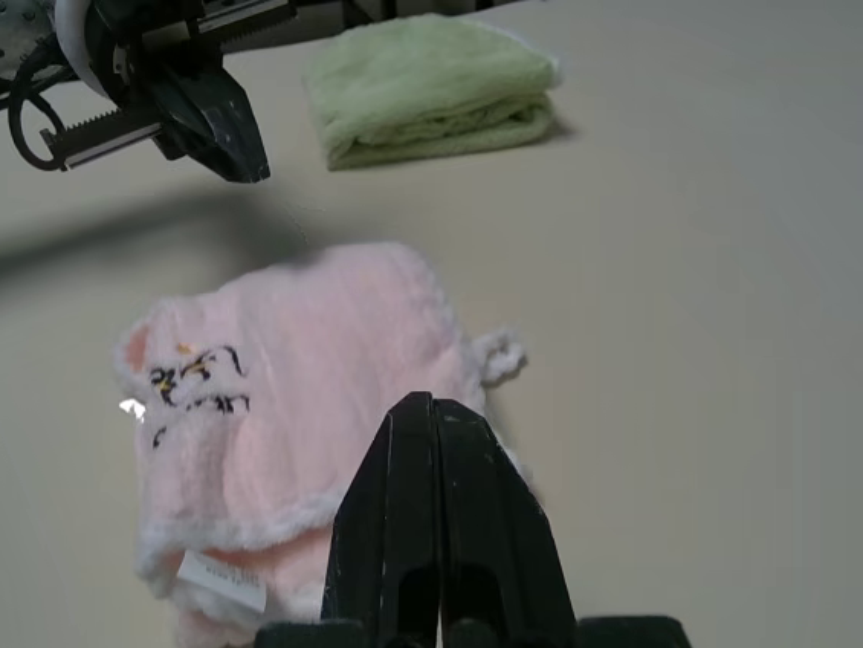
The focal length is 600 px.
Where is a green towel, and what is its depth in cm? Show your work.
Location: (429, 84)
Edges: (311, 103), (556, 68)
Apparent size = sqrt((556 - 311)^2 + (103 - 68)^2) = 247 px
Physical size ≈ 17.3 cm
Distance = focal length * physical size / apparent size = 600 * 17.3 / 247 = 42.0 cm
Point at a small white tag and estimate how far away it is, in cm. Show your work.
Location: (232, 581)
Edges: (181, 560), (266, 597)
Apparent size = sqrt((266 - 181)^2 + (597 - 560)^2) = 93 px
Physical size ≈ 2.7 cm
Distance = focal length * physical size / apparent size = 600 * 2.7 / 93 = 17.4 cm
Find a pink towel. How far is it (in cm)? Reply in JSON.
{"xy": [268, 378], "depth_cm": 22.5}
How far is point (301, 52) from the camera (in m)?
0.616
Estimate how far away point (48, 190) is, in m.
0.434
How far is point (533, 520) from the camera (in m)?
0.086
